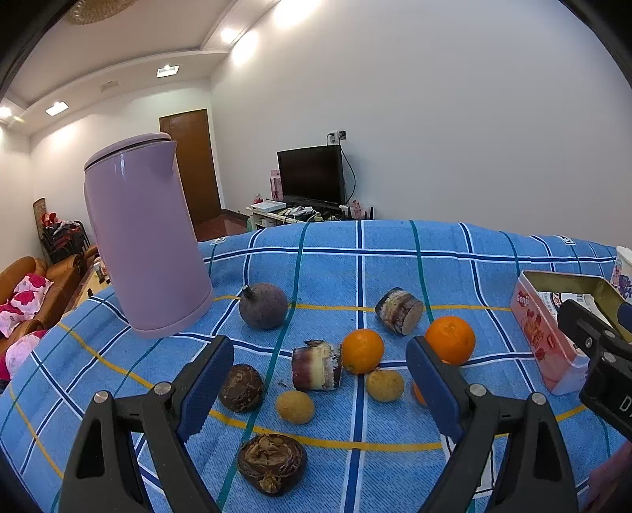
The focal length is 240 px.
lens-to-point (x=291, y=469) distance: 10cm
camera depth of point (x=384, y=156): 143cm
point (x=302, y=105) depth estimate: 178cm
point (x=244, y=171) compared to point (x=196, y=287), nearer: point (x=196, y=287)
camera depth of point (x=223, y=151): 341cm
